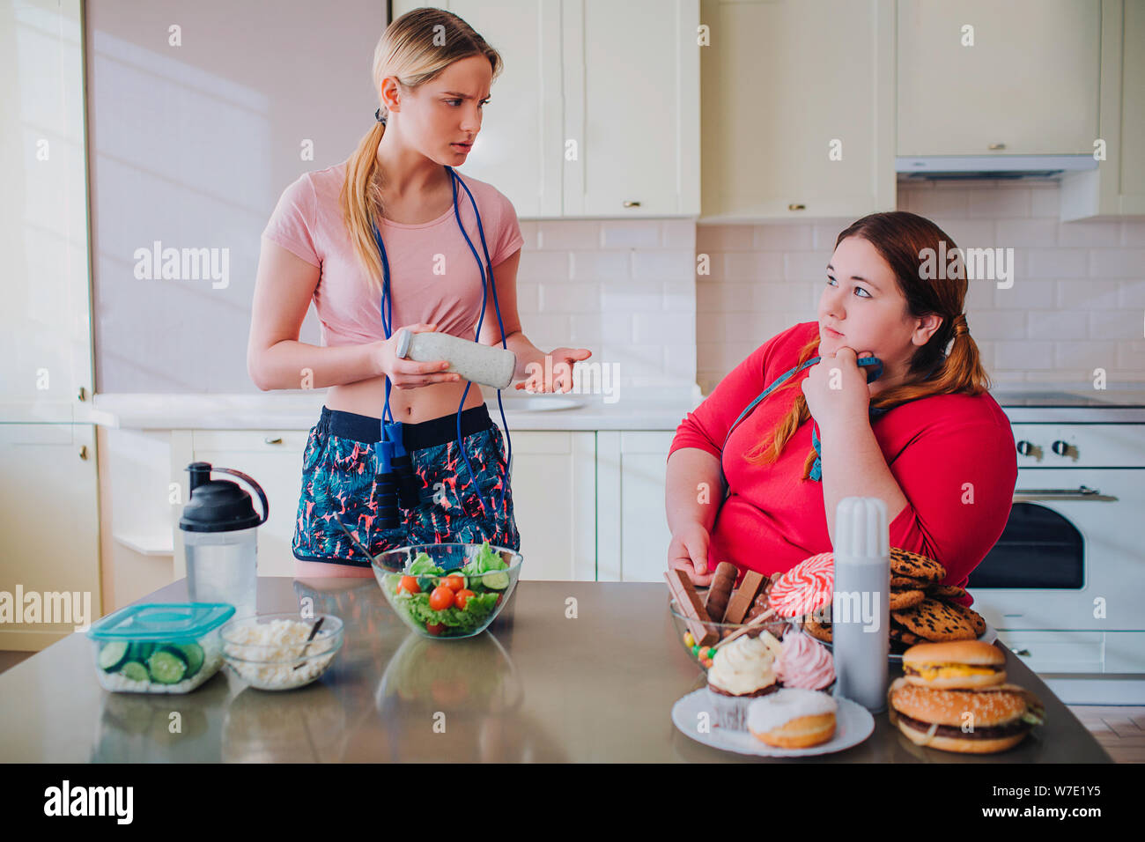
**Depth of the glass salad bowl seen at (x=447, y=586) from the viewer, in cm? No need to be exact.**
154 cm.

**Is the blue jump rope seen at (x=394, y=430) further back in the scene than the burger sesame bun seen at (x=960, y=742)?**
yes

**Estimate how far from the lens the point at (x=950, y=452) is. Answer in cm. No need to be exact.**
About 172 cm from the camera.

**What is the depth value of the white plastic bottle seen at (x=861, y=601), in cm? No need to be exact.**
Estimated at 136 cm.

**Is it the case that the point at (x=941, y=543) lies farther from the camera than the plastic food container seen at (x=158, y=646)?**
yes

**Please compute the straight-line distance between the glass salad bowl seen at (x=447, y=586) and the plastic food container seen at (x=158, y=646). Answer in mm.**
I get 317 mm.

